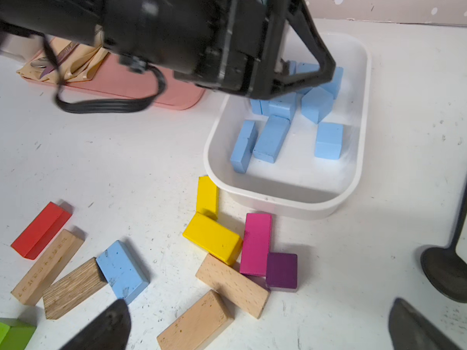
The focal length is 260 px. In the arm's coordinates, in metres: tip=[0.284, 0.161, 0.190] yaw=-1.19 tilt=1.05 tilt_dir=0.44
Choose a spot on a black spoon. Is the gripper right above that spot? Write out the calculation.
Black spoon: at (449, 275)
Going straight down, the gripper lands at: (280, 334)
Offset right in the image: about 0.158 m
Offset up in the image: about 0.042 m
Image right, in the arm's axes = (cos(yaw), sin(yaw)) = (cos(-1.19), sin(-1.19)) = (0.372, -0.928)
Image up, in the arm's axes = (-sin(yaw), cos(yaw)) = (0.928, 0.372)
Move = offset right * image right + offset up * image up = 0.158 * (0.372, -0.928) + 0.042 * (0.928, 0.372) = (0.098, -0.131) m
New position = tip + move = (0.284, 0.161) + (0.098, -0.131) = (0.382, 0.030) m
Distance to move = sqrt(0.098^2 + (-0.131)^2) = 0.164 m
Lined up (within 0.02 m)? 0.164 >= 0.02, so no
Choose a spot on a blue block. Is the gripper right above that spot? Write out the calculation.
Blue block: at (124, 271)
Going straight down, the gripper lands at: (280, 334)
Offset right in the image: about -0.163 m
Offset up in the image: about 0.052 m
Image right, in the arm's axes = (cos(yaw), sin(yaw)) = (cos(-1.19), sin(-1.19)) = (0.372, -0.928)
Image up, in the arm's axes = (-sin(yaw), cos(yaw)) = (0.928, 0.372)
Move = offset right * image right + offset up * image up = -0.163 * (0.372, -0.928) + 0.052 * (0.928, 0.372) = (-0.012, 0.171) m
New position = tip + move = (0.284, 0.161) + (-0.012, 0.171) = (0.272, 0.332) m
Distance to move = sqrt((-0.012)^2 + 0.171^2) = 0.171 m
Lined up (within 0.02 m)? 0.171 >= 0.02, so no
